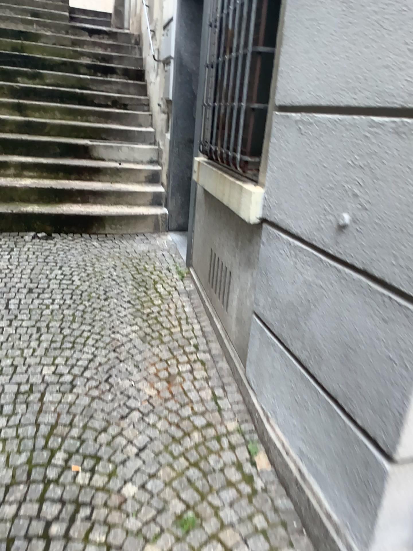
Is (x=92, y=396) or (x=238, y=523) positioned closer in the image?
(x=238, y=523)

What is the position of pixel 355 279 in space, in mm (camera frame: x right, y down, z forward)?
(402, 28, 1230)

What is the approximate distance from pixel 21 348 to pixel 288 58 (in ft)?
5.82

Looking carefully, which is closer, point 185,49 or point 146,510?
point 146,510

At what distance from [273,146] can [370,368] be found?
0.88 m

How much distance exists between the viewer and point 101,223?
417 centimetres

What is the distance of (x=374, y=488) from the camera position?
117 cm

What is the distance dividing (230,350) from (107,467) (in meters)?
0.83

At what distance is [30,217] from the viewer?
156 inches

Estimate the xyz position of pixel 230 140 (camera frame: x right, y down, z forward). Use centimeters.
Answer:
(11, -60, 212)

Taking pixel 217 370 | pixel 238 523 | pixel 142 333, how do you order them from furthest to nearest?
pixel 142 333
pixel 217 370
pixel 238 523

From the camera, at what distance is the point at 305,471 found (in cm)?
149

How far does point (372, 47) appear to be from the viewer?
1160mm

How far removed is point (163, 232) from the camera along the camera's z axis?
4199 mm

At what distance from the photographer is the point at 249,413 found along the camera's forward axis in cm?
192

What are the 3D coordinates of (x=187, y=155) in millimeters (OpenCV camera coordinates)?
(-164, -1013, 4043)

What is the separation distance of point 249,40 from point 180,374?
1.46 meters

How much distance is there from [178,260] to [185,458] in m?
1.95

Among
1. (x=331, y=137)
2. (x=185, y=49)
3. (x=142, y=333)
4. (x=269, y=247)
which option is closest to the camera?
(x=331, y=137)

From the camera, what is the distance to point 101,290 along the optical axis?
9.55 feet

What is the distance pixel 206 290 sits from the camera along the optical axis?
2.72m

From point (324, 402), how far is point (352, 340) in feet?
0.84

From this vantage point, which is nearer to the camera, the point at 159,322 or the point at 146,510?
the point at 146,510
